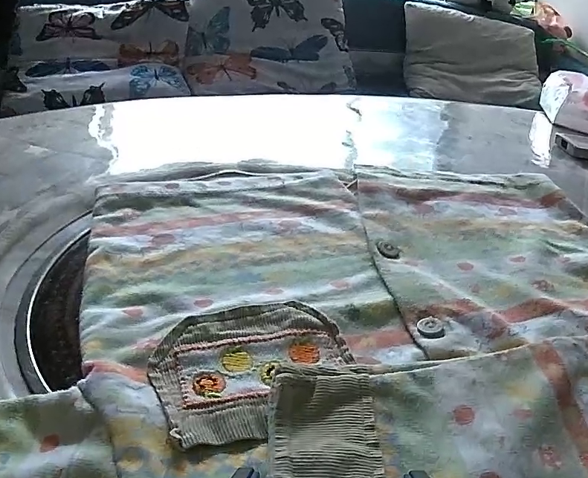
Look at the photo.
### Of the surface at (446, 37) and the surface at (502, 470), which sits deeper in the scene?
the surface at (446, 37)

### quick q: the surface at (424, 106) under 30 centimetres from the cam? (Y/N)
N

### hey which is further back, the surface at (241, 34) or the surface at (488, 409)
the surface at (241, 34)

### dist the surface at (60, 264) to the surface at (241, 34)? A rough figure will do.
167 centimetres

